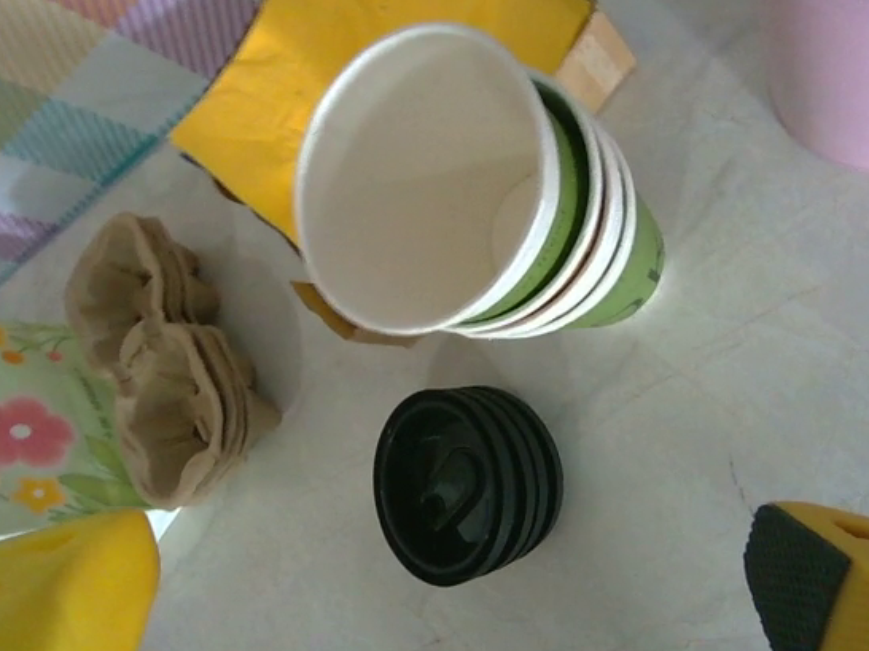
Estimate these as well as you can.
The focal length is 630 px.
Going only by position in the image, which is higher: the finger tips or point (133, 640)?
The finger tips.
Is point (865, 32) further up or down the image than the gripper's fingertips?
Up.
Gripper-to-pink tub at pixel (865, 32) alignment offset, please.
Right 10.9 centimetres / up 6.5 centimetres.
